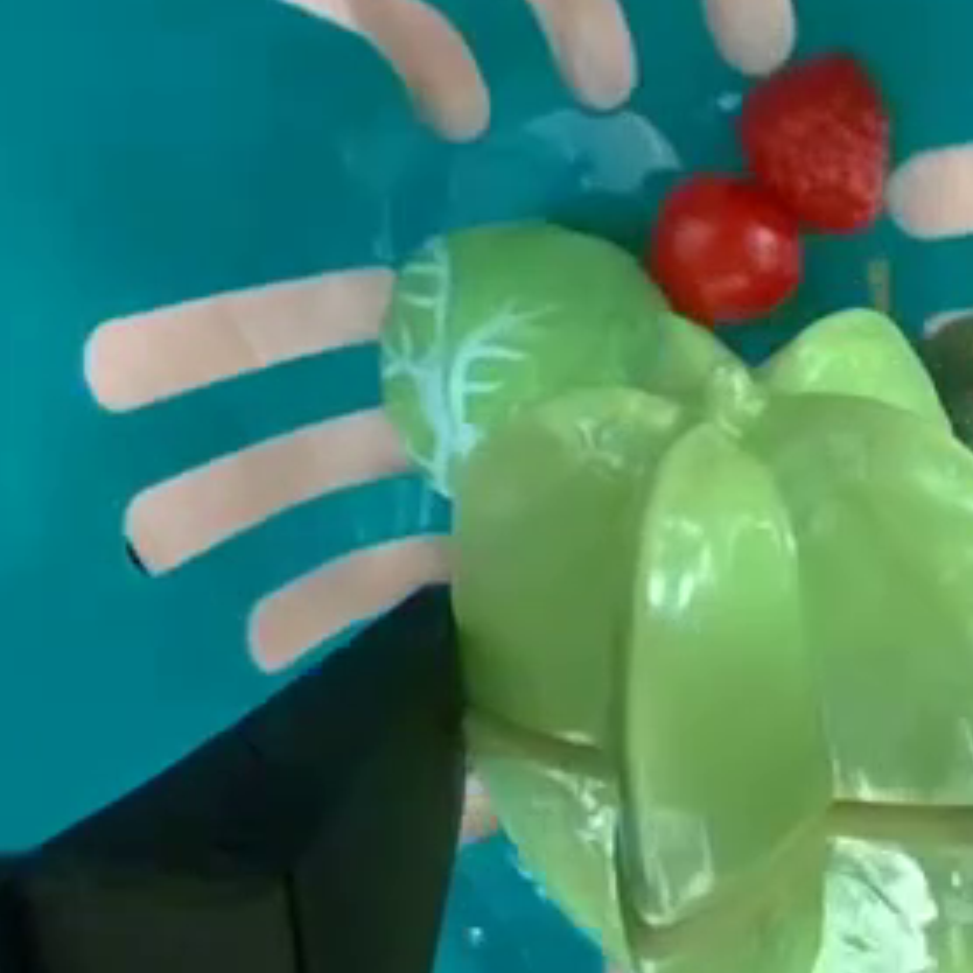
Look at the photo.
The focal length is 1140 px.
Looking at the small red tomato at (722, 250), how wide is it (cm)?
about 2.3 cm
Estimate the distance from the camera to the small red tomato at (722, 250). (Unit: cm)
about 18.0 cm
